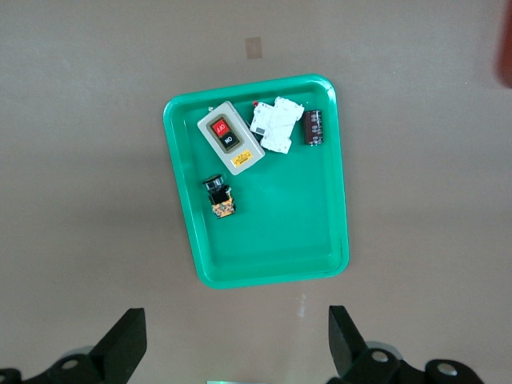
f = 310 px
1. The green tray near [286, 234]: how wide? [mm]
roughly 262 mm
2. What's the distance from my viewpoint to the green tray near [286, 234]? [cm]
Close to 54.1 cm.
